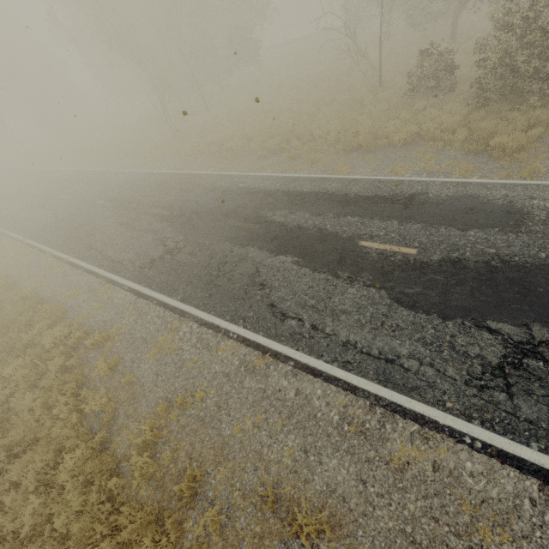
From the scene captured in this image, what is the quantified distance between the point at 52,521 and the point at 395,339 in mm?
7621

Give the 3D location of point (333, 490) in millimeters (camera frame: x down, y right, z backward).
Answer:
(3451, 940, -4391)

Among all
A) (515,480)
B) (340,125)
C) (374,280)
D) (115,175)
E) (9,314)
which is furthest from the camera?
(115,175)

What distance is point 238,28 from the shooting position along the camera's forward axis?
2242 centimetres

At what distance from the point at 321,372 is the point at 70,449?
5.44 meters

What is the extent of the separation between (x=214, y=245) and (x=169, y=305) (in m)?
2.54

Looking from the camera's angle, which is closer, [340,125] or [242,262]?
[242,262]

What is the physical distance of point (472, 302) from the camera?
5.61 m

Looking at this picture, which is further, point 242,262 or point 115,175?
point 115,175

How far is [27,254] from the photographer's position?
44.7 ft

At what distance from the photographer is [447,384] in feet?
15.7

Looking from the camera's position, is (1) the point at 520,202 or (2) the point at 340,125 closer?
(1) the point at 520,202

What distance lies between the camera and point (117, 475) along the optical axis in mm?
5496

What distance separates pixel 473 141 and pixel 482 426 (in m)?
10.1

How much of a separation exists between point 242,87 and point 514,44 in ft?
75.5

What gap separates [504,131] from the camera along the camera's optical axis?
9531 mm

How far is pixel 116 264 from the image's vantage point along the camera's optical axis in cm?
1052

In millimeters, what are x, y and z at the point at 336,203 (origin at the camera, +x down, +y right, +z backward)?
(-2391, 2101, -9273)

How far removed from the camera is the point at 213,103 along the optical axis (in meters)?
25.8

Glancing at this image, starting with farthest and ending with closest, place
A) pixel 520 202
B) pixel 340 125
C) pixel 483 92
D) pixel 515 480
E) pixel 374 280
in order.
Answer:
pixel 340 125 → pixel 483 92 → pixel 520 202 → pixel 374 280 → pixel 515 480

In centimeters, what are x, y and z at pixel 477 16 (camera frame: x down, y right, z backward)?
(-1919, 1510, -2044)

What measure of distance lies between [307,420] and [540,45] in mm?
13078

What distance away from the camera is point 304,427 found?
5.12 m
